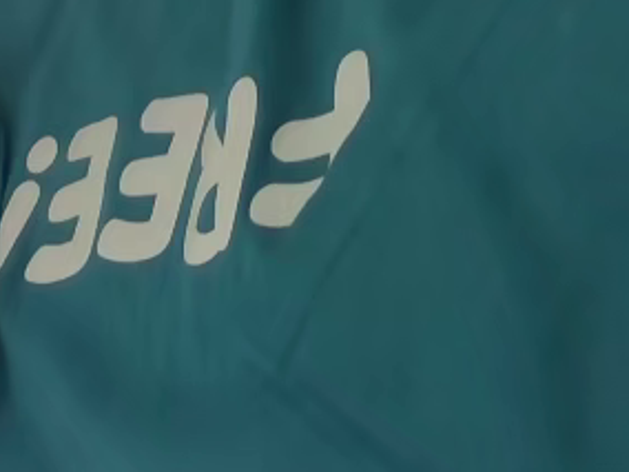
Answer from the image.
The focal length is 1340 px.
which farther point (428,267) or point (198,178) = Point (198,178)
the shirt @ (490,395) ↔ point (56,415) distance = 161 mm
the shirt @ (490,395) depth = 271 mm
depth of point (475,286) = 285 mm
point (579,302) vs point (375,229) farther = Point (375,229)
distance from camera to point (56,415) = 387 mm
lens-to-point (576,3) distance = 295 mm
